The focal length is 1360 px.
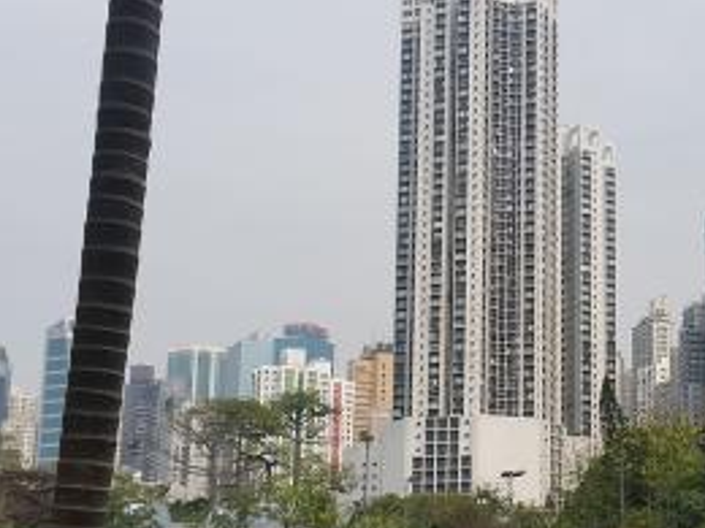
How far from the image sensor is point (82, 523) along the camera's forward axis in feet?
26.5

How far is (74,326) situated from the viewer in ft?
27.9

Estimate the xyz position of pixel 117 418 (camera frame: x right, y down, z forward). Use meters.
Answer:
(-1.44, 0.95, 8.45)

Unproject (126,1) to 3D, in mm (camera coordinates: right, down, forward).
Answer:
(-1448, -1690, 8966)

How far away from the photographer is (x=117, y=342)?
27.4 feet

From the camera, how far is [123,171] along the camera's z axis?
8.68 m

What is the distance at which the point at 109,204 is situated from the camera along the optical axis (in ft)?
28.2

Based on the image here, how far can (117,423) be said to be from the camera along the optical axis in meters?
8.46

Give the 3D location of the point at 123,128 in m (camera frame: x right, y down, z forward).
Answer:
(-1.44, -0.85, 8.75)

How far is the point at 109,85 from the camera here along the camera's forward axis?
8.84 metres

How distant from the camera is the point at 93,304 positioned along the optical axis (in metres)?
8.41

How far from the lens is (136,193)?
8.72 meters
